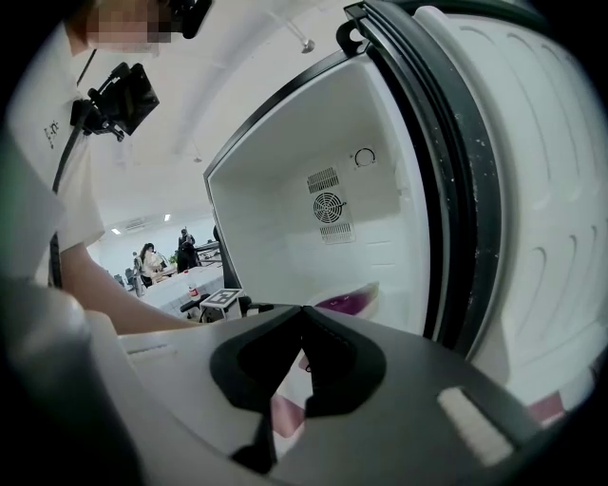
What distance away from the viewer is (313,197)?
15.93 inches

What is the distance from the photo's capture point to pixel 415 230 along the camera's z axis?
12.5 cm

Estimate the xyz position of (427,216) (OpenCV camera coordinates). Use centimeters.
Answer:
(11.2, -2.1, 10.5)

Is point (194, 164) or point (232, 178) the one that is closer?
point (232, 178)

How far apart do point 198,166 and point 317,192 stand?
4.51 metres

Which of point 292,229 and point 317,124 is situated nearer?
point 317,124

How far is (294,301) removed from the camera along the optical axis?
0.47 meters

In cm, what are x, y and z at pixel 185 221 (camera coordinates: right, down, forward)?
(-382.1, -59.8, 386.8)

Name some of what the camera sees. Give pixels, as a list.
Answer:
- door (532, 238)

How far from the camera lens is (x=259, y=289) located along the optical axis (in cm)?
40.0

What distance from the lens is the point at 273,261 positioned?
0.46m

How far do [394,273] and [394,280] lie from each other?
0.066ft

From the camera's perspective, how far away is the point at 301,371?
255 millimetres

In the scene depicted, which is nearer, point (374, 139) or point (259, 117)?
point (259, 117)

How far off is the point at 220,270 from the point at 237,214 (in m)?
1.17

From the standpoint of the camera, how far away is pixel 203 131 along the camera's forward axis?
8.072 feet

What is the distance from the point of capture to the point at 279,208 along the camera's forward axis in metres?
0.48

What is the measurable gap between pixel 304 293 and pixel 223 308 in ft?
1.08
